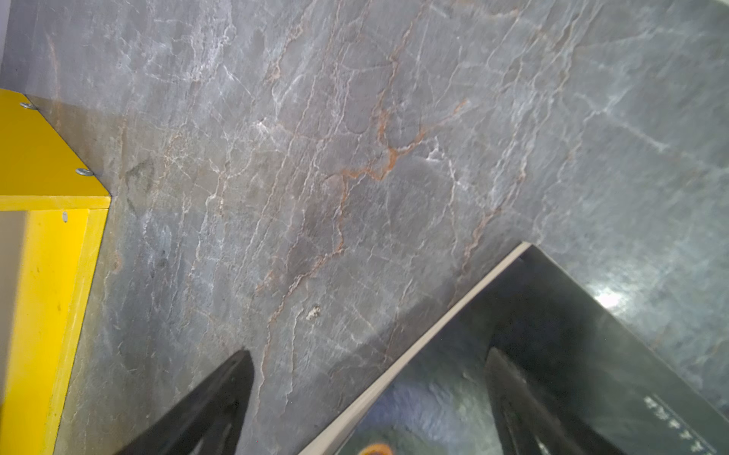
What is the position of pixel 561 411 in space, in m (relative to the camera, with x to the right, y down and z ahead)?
(0.048, 0.045, 0.064)

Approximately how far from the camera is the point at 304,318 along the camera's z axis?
14.6 cm

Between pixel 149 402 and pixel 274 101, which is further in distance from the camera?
pixel 149 402

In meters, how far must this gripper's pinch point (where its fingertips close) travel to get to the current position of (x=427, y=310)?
0.04

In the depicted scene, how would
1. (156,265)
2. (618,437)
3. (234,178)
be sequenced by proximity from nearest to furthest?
(618,437), (234,178), (156,265)

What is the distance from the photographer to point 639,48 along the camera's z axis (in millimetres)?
85

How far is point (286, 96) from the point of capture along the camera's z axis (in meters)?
0.14

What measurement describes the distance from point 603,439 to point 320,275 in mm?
115

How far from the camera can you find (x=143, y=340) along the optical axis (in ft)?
0.70

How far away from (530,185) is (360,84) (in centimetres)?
8.7

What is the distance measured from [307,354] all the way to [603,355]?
0.13 metres

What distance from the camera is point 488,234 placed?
106 mm

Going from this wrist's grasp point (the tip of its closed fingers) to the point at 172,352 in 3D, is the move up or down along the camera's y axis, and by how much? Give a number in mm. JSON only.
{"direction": "down", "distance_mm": 46}

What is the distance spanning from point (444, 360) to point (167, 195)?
8.27 inches

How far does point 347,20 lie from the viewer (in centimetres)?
12.5

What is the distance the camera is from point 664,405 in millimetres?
77

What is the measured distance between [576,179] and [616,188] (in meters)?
0.01

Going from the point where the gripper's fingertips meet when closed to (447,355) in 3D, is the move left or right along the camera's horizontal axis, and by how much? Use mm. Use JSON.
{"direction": "right", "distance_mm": 32}

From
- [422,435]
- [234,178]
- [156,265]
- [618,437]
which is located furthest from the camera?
[156,265]

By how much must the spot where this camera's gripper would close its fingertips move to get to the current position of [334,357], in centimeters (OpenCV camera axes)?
(-1.8, 2.0, 4.6)

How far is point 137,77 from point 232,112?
105 mm

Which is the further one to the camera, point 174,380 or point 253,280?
point 174,380

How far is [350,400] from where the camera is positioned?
0.14 m

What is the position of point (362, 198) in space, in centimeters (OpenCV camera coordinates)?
(-0.3, -1.0, 12.8)

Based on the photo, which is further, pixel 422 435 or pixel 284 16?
pixel 284 16

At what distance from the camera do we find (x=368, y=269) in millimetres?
129

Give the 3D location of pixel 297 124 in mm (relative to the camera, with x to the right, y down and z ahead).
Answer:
(-38, -49, 140)
